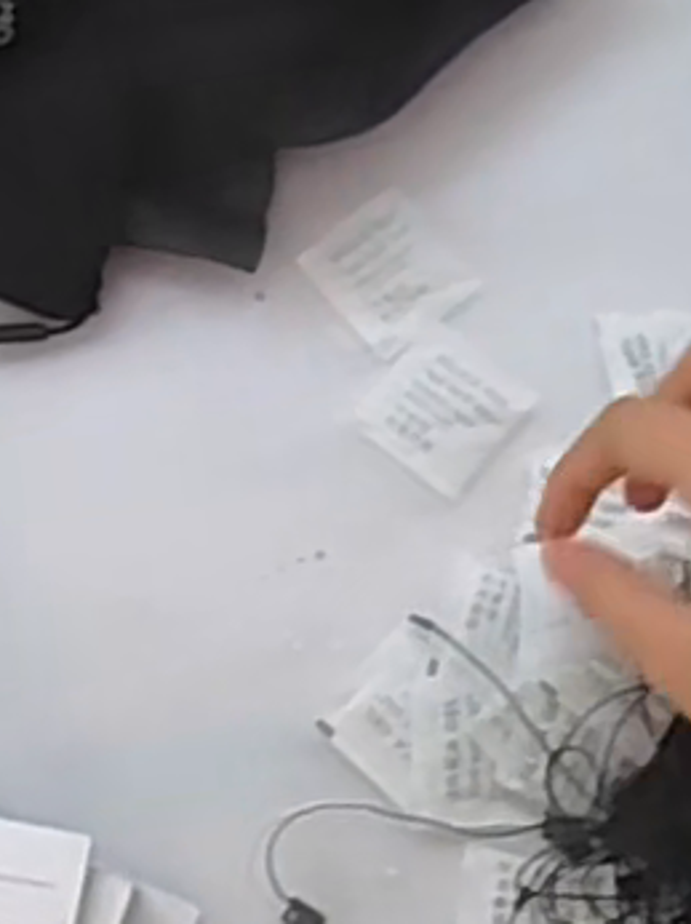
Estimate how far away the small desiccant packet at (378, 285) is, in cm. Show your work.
Edges: (346, 217), (438, 323)
Physical span ~ 4.2 cm
Apparent span = sqrt((438 - 346)**2 + (323 - 217)**2) = 140 px
Focal length ~ 1570 px
Depth = focal length * physical span / apparent span = 1570 * 4.2 / 140 = 47.1 cm
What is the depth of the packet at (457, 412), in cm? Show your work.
Edges: (387, 365), (495, 451)
Physical span ~ 4.0 cm
Apparent span = sqrt((495 - 387)**2 + (451 - 365)**2) = 138 px
Depth = focal length * physical span / apparent span = 1570 * 4.0 / 138 = 45.5 cm
